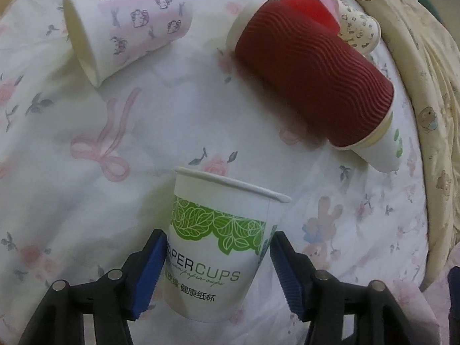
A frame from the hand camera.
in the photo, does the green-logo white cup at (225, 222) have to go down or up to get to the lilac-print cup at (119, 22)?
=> up
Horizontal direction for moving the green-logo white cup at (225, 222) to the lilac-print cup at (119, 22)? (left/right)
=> left
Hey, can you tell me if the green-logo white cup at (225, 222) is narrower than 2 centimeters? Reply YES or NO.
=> NO
